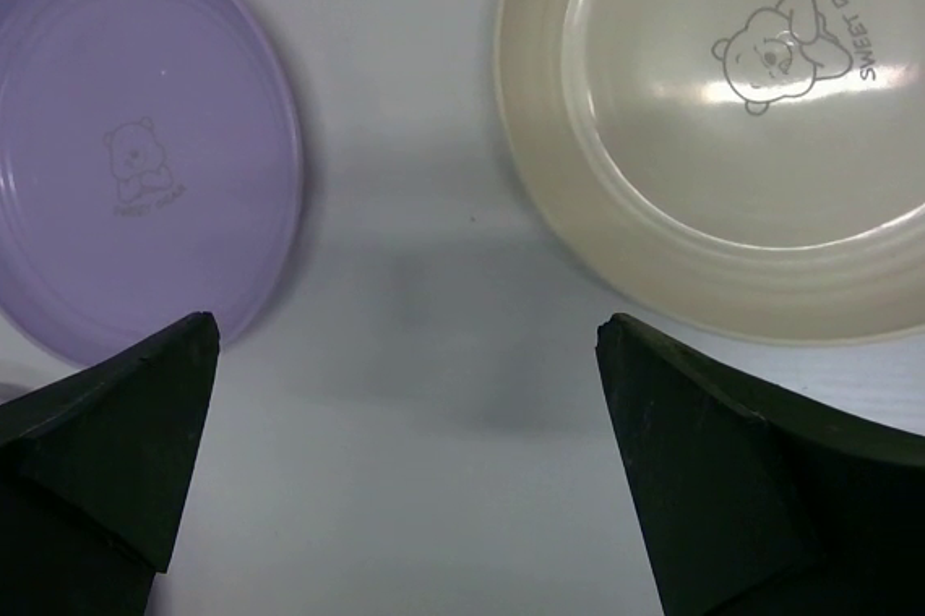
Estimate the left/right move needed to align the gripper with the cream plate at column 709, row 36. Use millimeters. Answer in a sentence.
I need to move sideways to line up with the cream plate at column 709, row 36, and the move is 107 millimeters to the right.

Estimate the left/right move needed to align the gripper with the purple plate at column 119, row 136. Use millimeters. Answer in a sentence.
I need to move sideways to line up with the purple plate at column 119, row 136, and the move is 137 millimeters to the left.

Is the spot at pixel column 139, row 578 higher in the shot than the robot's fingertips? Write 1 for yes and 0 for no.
0.

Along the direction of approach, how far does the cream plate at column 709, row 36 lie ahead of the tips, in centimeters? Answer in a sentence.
The axial distance from the jaws to the cream plate at column 709, row 36 is 11.7 centimeters.

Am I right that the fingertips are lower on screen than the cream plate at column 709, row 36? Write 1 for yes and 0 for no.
1.

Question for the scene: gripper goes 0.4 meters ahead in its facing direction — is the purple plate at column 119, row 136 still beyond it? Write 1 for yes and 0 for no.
0

